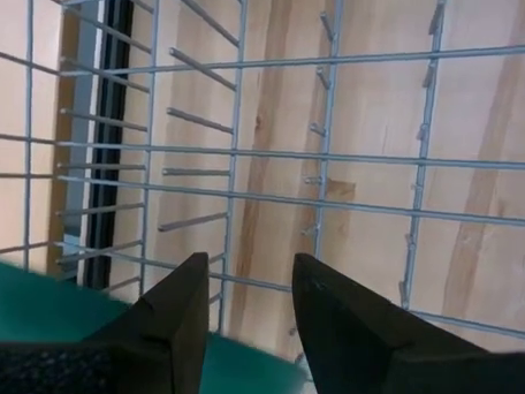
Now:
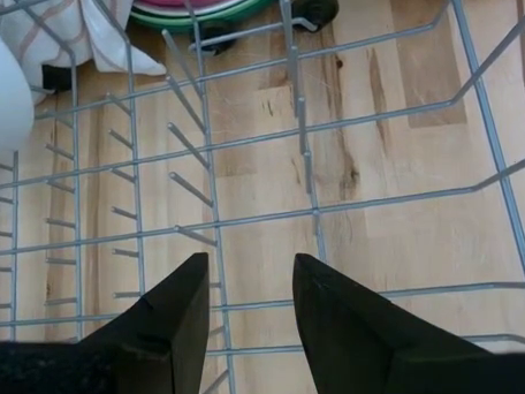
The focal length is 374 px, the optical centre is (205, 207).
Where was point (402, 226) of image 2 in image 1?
out of view
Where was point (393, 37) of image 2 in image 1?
out of view
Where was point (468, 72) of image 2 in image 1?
out of view
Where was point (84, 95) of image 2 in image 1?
out of view
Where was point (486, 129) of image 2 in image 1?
out of view
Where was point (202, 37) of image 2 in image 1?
out of view
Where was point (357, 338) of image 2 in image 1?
on the gripper
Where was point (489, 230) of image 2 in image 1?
out of view
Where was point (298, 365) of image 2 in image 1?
out of view
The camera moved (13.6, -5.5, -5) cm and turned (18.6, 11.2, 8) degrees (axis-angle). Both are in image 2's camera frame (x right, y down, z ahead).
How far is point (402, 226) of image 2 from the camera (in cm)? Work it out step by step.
In image 1: out of view, so can't triangulate
Depth by eye ~ 30.2 cm
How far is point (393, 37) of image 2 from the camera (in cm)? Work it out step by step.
In image 1: out of view, so can't triangulate
Depth by eye ~ 32.8 cm
